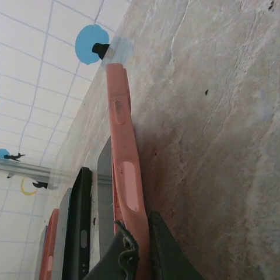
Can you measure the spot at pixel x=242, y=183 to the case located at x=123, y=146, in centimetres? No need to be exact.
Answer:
The distance is about 5 centimetres.
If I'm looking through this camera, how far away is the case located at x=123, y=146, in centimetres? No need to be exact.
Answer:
Looks like 10 centimetres.
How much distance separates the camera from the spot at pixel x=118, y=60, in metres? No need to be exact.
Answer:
0.33 metres, roughly.
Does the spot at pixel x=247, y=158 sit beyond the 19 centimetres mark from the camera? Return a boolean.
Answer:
false
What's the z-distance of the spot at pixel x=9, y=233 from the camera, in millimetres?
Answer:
I'd estimate 707 millimetres.
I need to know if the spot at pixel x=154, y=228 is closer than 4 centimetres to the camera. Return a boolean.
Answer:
false
